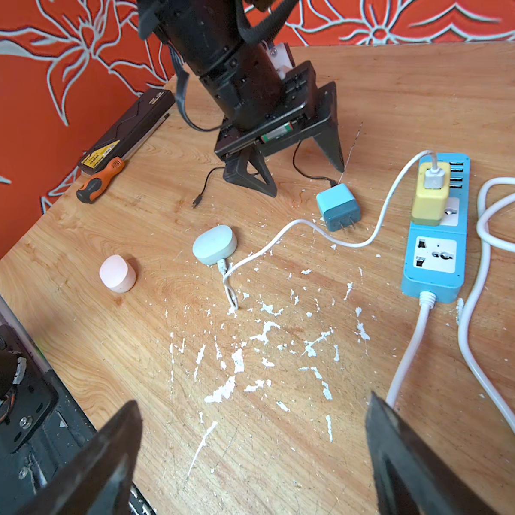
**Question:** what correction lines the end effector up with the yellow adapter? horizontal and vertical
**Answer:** 15.9 cm right, 1.0 cm up.

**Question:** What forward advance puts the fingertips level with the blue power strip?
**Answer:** ~19.4 cm.

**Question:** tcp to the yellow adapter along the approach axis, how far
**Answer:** ~19.4 cm.

